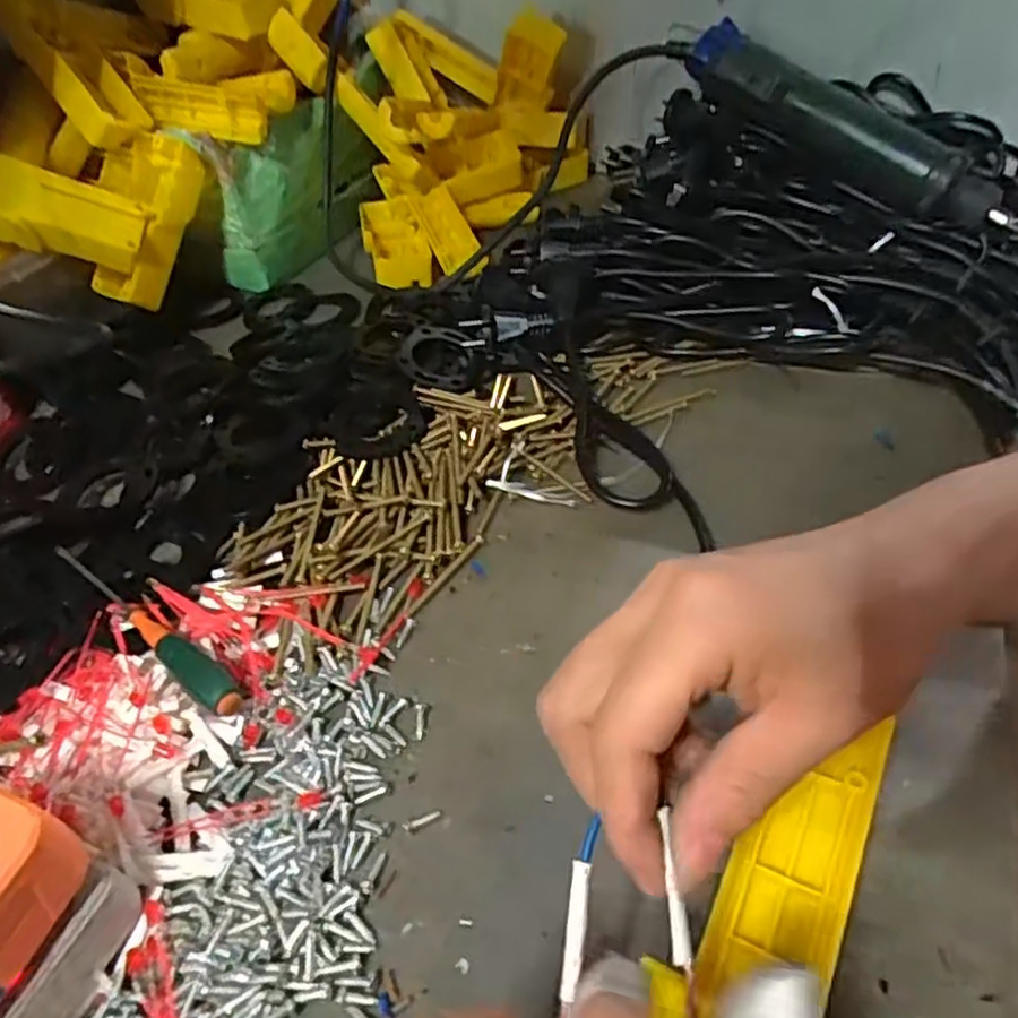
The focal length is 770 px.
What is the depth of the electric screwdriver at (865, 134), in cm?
51.0
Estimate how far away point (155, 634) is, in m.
0.340
